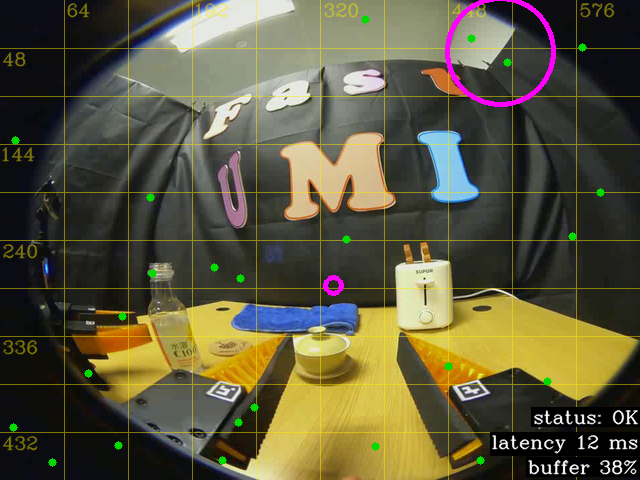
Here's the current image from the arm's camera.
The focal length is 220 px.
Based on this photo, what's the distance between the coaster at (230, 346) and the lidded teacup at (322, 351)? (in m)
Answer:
about 0.256 meters
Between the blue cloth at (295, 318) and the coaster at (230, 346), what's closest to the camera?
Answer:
the coaster
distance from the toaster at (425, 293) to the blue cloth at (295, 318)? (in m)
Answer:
about 0.338 meters
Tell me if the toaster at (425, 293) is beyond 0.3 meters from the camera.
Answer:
yes
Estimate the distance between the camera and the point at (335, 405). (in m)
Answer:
about 0.182 meters
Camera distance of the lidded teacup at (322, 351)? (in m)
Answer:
about 0.252 meters
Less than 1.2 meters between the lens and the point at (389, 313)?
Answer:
yes
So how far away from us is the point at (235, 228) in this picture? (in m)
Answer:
about 0.880 meters
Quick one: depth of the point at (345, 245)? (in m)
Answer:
about 0.713 meters
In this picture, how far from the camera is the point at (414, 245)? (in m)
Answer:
about 0.631 meters
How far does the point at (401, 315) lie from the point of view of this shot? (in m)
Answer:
about 0.434 meters
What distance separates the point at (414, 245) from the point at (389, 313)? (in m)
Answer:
about 0.257 meters
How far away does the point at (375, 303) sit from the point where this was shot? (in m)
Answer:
about 0.692 meters
